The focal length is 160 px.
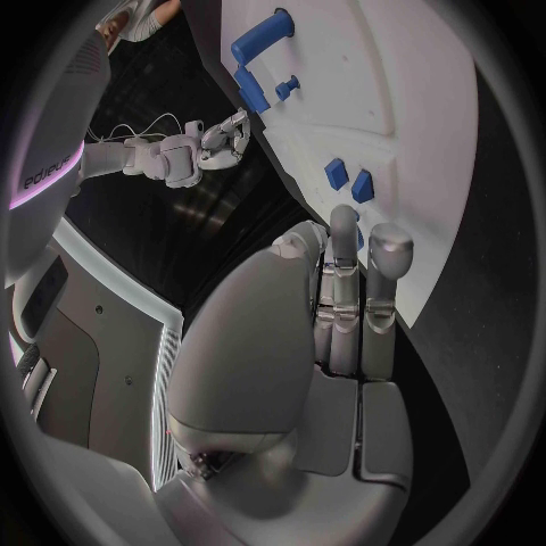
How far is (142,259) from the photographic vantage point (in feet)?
2.837

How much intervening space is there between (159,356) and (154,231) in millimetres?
753

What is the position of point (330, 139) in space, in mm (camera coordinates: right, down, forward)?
(55, -107, 125)

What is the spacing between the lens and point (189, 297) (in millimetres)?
1151

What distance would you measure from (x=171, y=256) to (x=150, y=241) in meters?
0.159

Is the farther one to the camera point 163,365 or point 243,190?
point 163,365

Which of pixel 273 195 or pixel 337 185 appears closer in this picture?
pixel 337 185

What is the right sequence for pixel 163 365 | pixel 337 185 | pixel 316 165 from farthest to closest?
pixel 163 365 → pixel 316 165 → pixel 337 185

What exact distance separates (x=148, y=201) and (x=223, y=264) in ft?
1.823

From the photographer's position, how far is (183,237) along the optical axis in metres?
0.815

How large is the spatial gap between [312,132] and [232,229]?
742 mm

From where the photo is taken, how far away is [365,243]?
0.667ft

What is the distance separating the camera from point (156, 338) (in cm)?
95.7

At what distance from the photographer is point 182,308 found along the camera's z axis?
119.9 centimetres

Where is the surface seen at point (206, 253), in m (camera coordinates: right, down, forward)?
(-0.427, -0.110, 0.910)

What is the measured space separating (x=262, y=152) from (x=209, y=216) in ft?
1.250

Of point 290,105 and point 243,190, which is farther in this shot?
point 243,190

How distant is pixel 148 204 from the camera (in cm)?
65.1

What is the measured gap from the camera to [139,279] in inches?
38.31

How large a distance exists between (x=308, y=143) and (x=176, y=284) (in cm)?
120.0

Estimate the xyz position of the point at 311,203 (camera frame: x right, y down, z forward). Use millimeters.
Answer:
(95, -151, 383)

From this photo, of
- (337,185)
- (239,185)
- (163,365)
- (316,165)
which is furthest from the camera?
(163,365)

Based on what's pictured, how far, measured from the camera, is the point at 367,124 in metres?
0.071
